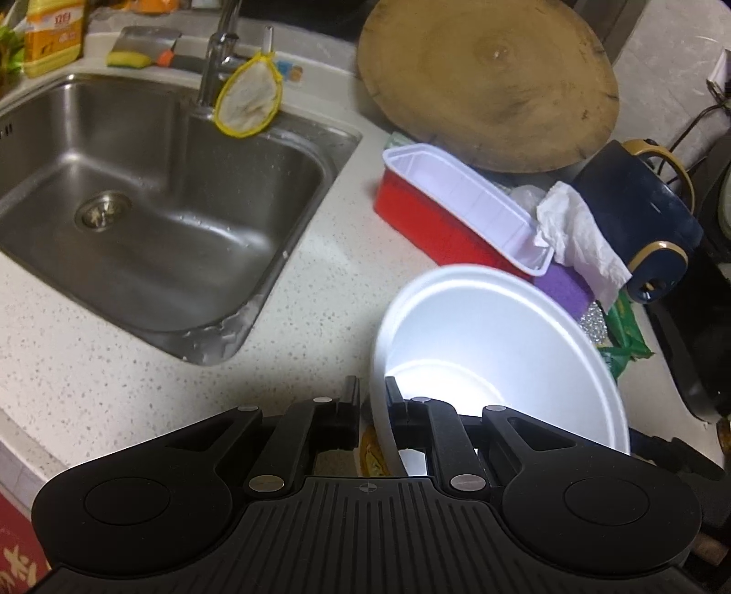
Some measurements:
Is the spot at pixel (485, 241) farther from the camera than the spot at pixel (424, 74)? no
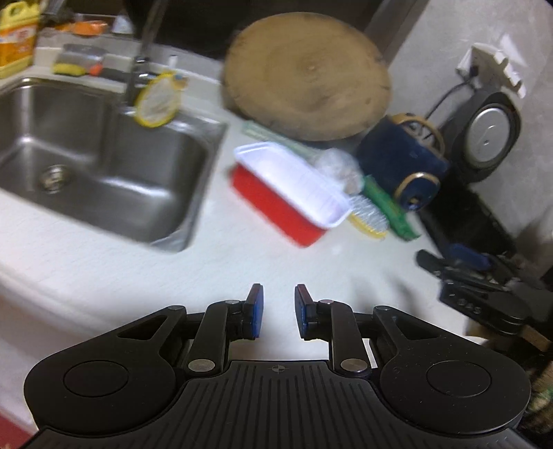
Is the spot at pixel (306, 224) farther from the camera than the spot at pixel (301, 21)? no
